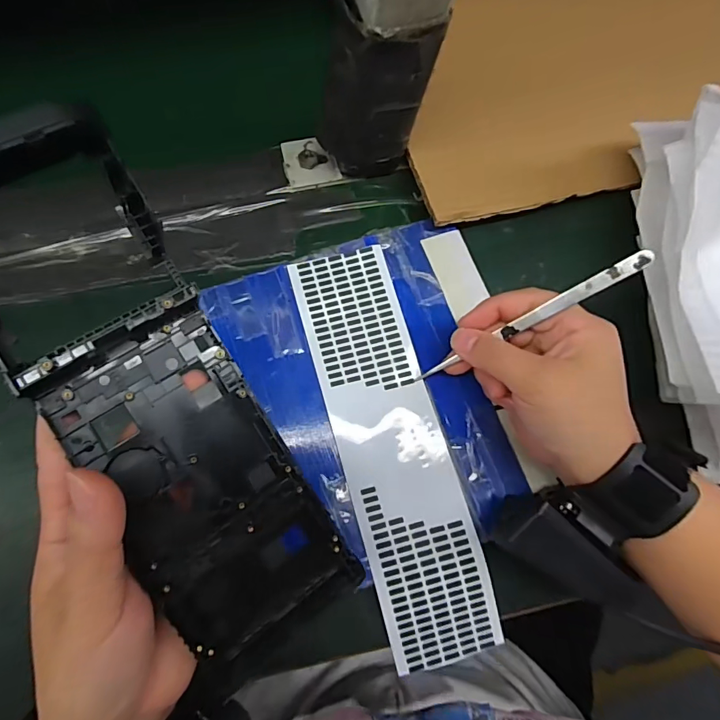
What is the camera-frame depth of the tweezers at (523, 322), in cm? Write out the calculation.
Edges: (420, 378), (653, 253)
Real size across the view ≈ 14.9 cm
Size in pixels = √((653 - 420)² + (378 - 253)²) = 264 px
Focal length ≈ 440 px
Distance = focal length · real size / size in pixels = 440 · 14.9 / 264 = 24.8 cm
